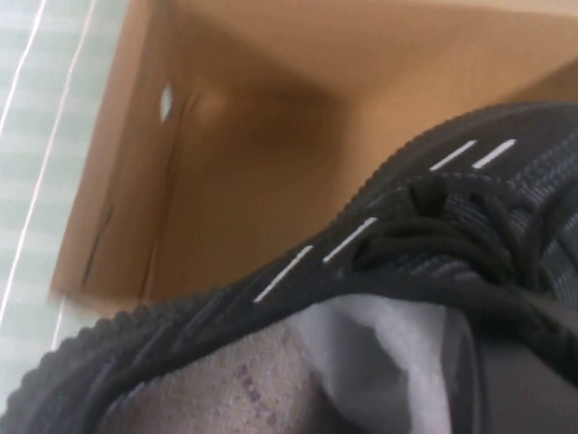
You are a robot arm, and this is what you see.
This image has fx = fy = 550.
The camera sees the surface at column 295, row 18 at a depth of 371 millimeters.
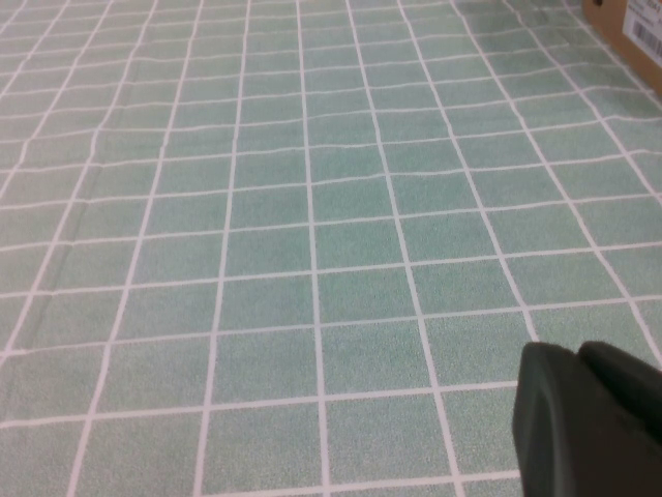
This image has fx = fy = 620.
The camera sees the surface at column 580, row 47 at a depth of 515 millimeters.
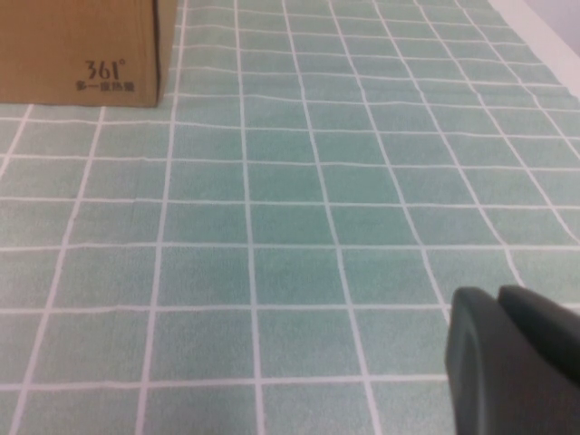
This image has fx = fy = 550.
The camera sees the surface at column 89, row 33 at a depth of 346 millimeters.
